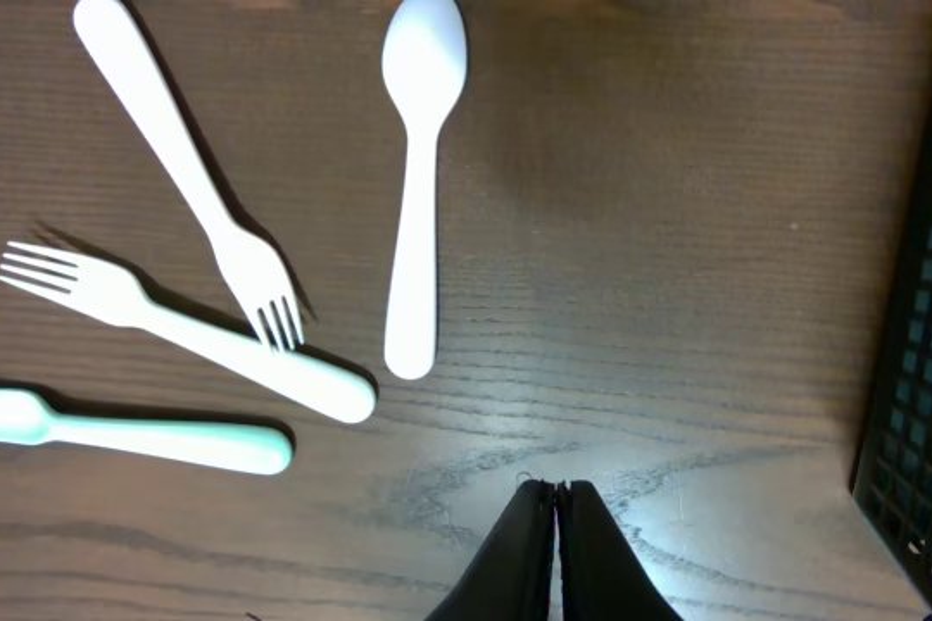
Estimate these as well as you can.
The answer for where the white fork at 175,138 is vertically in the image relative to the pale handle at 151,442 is up.
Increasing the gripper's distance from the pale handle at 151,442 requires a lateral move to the right.
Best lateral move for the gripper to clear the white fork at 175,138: right.
